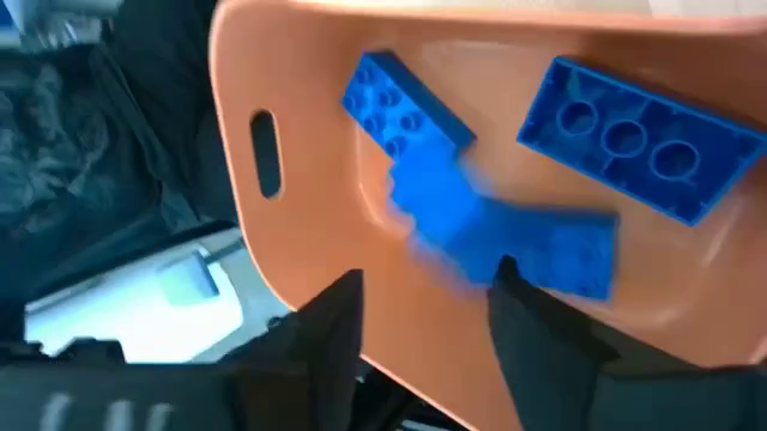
Which way should the camera pan to push the blue block at (662, 150) out of the frame as quickly as possible: right or left?
left
If a marble started at the blue block at (662, 150) and rolled straight toward the left edge of the photo, would it cross the photo's centre line?
yes
